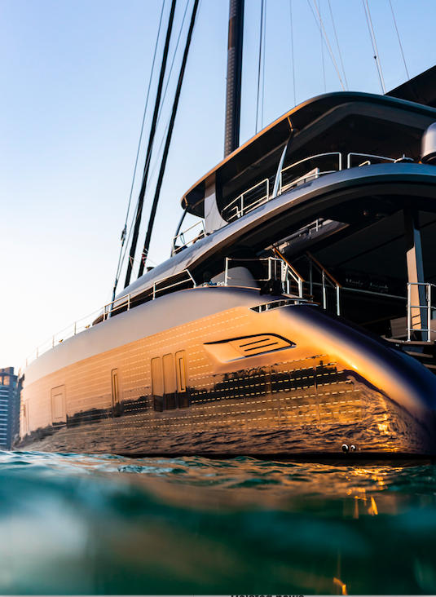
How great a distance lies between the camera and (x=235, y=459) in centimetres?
553

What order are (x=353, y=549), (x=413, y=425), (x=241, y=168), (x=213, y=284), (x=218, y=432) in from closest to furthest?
(x=353, y=549) < (x=413, y=425) < (x=218, y=432) < (x=213, y=284) < (x=241, y=168)

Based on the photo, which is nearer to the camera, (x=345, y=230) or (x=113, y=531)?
(x=113, y=531)

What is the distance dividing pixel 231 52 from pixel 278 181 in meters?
9.86

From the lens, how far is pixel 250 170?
998 cm

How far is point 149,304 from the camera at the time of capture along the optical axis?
7.74 meters

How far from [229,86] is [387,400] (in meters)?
12.9

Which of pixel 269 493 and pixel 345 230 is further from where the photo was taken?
pixel 345 230

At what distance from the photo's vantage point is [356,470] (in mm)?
4324

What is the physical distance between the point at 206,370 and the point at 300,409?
5.20ft

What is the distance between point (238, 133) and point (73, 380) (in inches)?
360

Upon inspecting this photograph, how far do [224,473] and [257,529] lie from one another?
1.93 metres

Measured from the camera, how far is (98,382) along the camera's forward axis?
860 cm

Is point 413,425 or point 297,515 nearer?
point 297,515

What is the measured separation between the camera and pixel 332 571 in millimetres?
1727

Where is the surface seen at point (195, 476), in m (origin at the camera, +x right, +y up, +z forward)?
(-0.19, -1.49, 3.68)

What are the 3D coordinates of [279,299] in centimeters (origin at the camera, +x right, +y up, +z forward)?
(80, -2, 573)

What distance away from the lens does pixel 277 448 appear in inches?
207

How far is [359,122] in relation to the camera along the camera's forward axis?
826 cm

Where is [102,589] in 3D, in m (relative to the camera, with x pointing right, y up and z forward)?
(-0.41, -1.04, 1.56)

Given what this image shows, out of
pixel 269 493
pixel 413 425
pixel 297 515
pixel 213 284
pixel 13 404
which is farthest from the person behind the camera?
pixel 13 404

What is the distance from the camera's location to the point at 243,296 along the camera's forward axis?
237 inches

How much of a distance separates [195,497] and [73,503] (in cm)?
74
